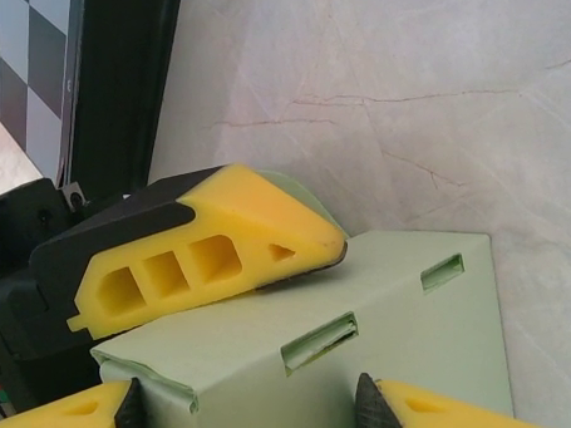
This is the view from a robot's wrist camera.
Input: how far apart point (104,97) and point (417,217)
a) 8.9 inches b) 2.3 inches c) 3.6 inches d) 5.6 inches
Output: d) 5.6 inches
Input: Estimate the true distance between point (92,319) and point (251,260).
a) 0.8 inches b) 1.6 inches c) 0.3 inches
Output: b) 1.6 inches
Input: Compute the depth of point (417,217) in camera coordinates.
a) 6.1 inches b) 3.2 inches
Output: a) 6.1 inches
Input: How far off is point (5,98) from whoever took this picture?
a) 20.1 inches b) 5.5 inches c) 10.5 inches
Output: c) 10.5 inches
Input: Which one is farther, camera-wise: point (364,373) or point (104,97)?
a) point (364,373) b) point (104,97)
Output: b) point (104,97)
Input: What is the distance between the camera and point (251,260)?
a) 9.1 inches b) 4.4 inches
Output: b) 4.4 inches
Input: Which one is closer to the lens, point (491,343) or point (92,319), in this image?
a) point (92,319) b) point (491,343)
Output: a) point (92,319)
